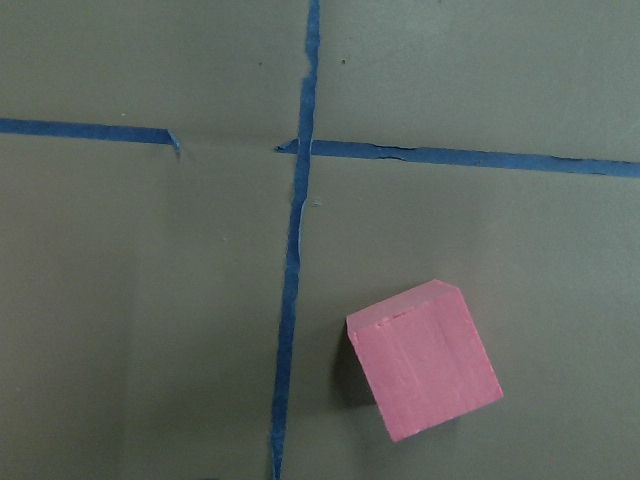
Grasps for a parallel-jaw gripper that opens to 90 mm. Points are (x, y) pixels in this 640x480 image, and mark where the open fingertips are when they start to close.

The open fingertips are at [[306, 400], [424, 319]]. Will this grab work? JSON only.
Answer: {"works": false, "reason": "finger_hits_object"}

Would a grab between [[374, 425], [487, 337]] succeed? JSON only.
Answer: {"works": true}

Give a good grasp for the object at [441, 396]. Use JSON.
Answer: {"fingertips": [[348, 379], [484, 324]]}

